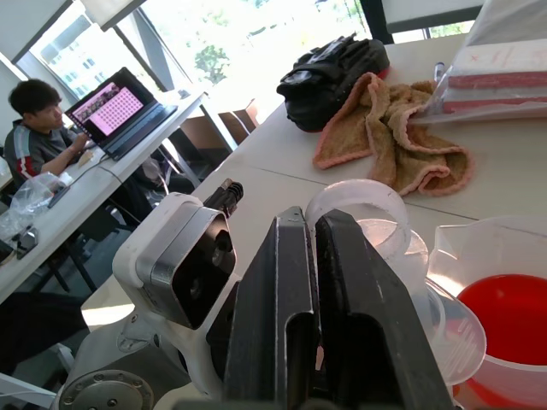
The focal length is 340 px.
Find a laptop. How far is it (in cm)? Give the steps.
Pixel: (120, 113)
Opposite edges: (90, 138), (146, 88)
Size in pixels = sqrt((146 - 90)^2 + (138 - 88)^2) = 75 px
Actual size ≈ 33.6 cm
Depth = focal length * actual size / size in pixels = 340 * 33.6 / 75 = 152.3 cm
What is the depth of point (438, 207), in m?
0.367
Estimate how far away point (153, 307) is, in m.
0.132
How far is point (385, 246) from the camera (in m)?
0.096
